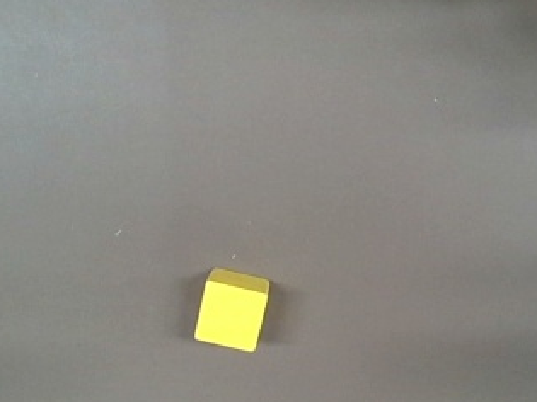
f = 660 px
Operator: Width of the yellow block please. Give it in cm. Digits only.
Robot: 4.9
